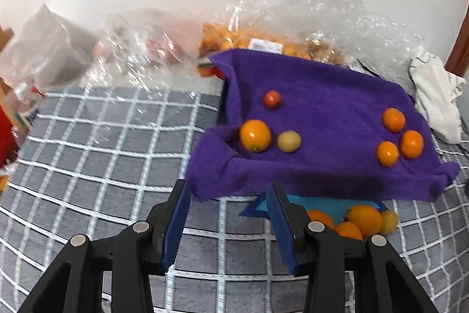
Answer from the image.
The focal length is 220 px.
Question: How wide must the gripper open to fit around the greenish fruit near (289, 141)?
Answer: around 1.1 inches

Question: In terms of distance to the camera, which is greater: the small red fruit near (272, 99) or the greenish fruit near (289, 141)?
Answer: the small red fruit

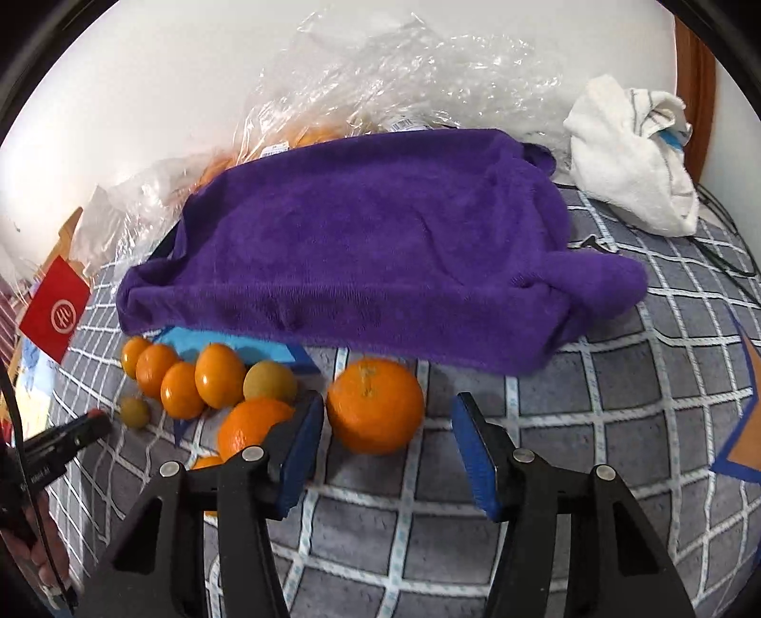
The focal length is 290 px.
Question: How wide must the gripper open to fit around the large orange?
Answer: around 1.5 inches

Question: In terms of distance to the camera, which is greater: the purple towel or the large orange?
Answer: the purple towel

